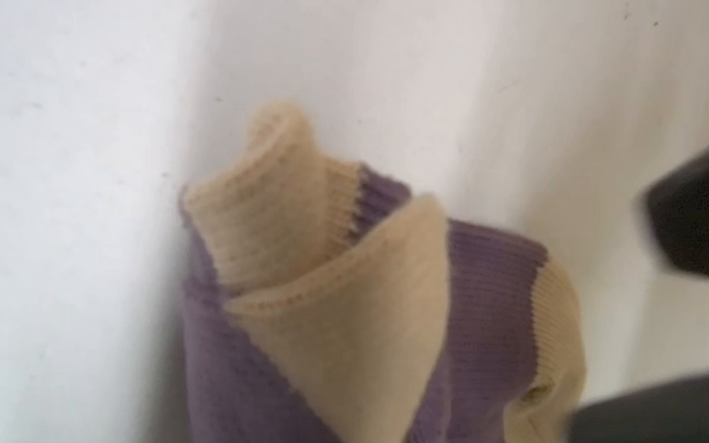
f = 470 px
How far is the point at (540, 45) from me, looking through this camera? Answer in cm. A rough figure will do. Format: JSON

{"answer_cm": 15}

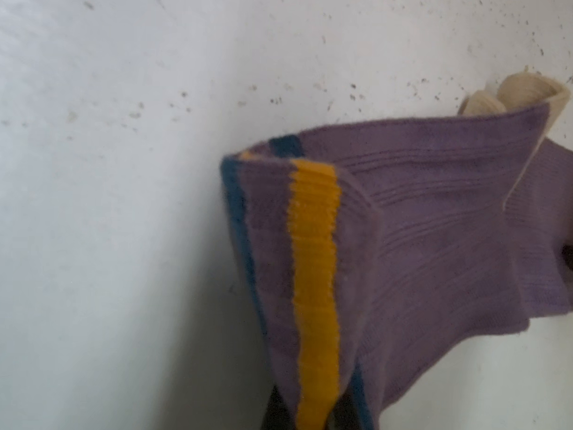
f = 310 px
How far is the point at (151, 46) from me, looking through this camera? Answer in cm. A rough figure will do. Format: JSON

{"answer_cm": 7}

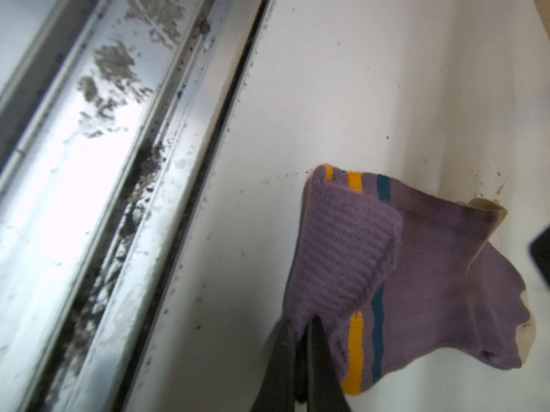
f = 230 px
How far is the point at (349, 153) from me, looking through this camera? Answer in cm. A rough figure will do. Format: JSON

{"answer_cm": 12}

